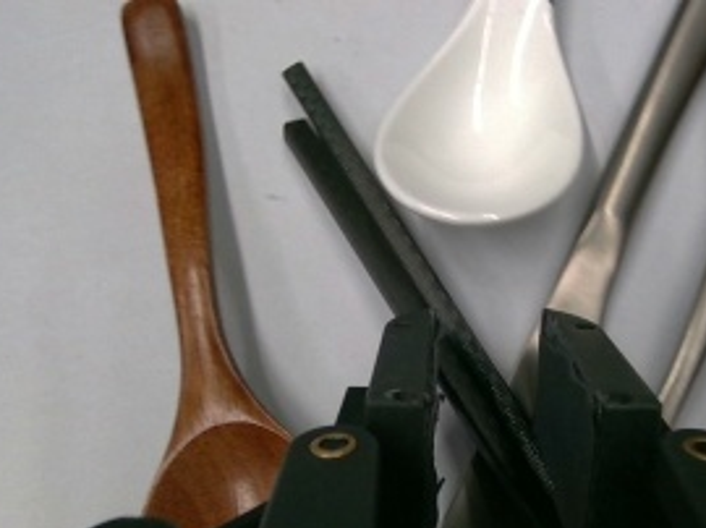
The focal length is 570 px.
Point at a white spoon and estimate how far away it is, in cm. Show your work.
Pixel: (479, 147)
Endpoints: (390, 112), (579, 112)
Apparent size = 579 - 390 = 189 px
Real size: about 4.1 cm
Depth = focal length * real size / apparent size = 570 * 4.1 / 189 = 12.4 cm
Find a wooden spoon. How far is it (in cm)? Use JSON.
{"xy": [228, 443], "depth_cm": 10.3}
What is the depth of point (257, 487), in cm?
10.0
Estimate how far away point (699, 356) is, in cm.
11.2
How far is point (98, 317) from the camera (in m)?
0.13
